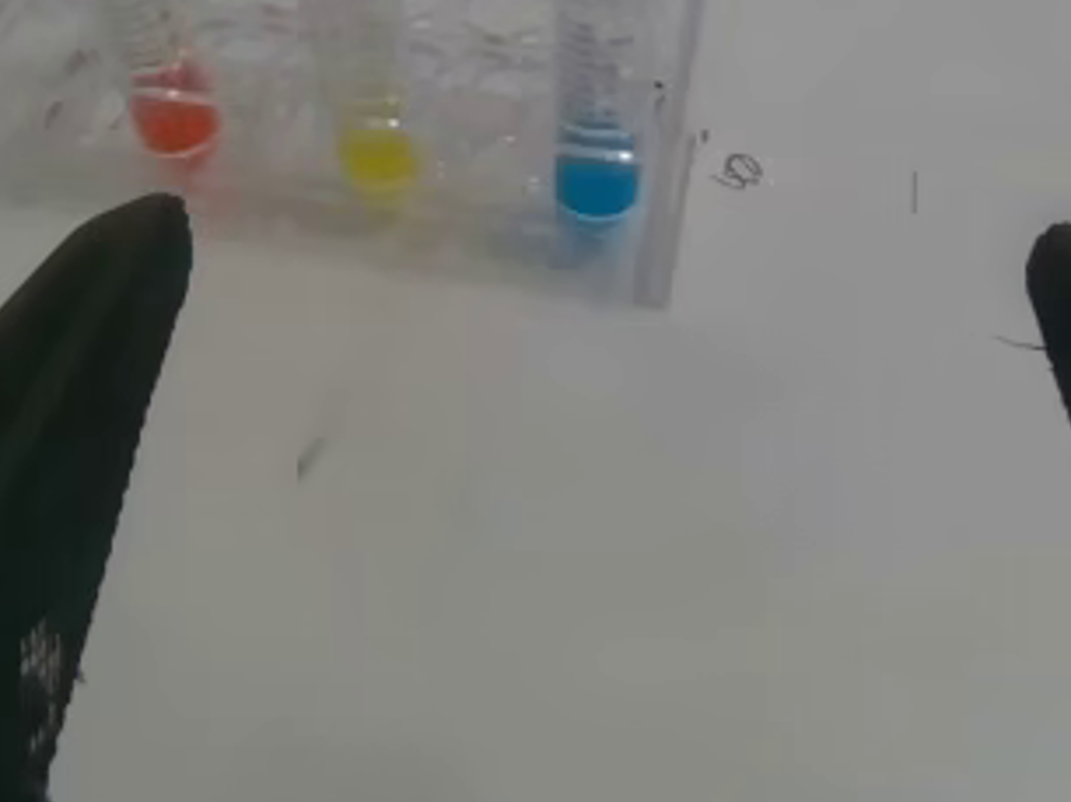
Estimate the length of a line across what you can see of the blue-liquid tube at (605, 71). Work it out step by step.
Physical size ≈ 2.8 cm
Edges: (558, 71), (656, 71)
Apparent size = 656 - 558 = 98 px
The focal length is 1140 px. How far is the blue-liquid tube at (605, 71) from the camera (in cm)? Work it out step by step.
Depth = focal length × physical size / apparent size = 1140 × 2.8 / 98 = 32.6 cm
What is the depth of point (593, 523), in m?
0.34
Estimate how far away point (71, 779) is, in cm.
30.1
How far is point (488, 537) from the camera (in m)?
0.34
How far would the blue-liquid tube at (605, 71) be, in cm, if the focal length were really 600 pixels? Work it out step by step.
Depth = focal length × physical size / apparent size = 600 × 2.8 / 98 = 17.1 cm
